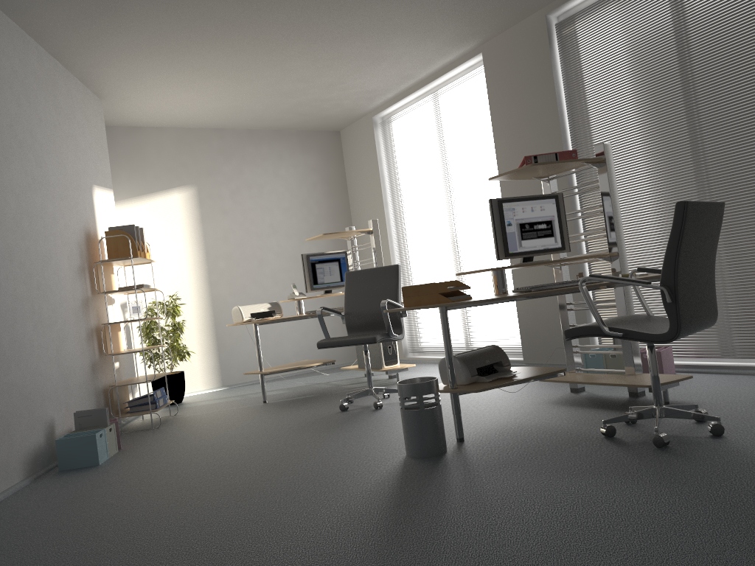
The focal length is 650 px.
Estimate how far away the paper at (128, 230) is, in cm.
547.0
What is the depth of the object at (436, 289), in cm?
363.1
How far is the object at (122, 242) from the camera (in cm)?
544.9
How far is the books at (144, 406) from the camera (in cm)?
547.7
